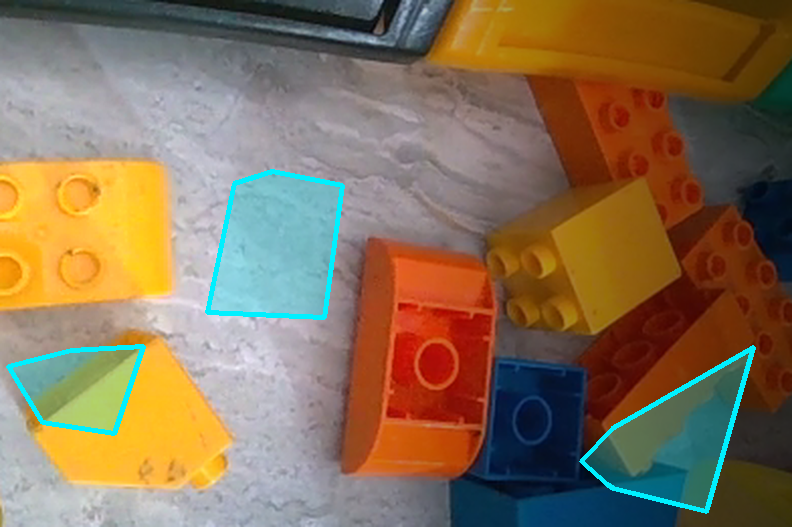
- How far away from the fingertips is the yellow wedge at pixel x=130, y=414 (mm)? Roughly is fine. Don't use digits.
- Eighty-two millimetres.
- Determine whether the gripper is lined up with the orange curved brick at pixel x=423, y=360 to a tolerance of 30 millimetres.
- No.
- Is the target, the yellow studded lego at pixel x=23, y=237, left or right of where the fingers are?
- Left.
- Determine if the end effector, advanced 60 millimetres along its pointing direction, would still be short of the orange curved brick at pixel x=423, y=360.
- Yes.
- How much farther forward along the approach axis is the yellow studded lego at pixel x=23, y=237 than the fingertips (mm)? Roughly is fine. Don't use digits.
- Eighty millimetres.
